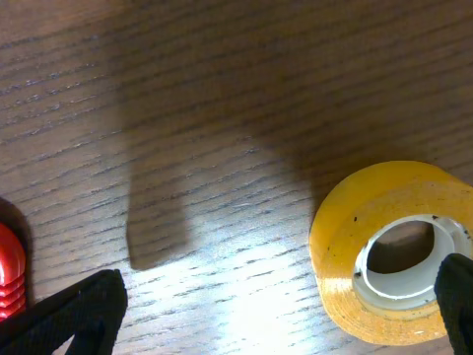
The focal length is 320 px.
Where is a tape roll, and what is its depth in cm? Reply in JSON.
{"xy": [381, 305], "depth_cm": 9.7}
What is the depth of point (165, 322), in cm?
11.4
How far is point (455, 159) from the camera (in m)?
0.099
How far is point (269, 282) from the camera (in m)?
0.110
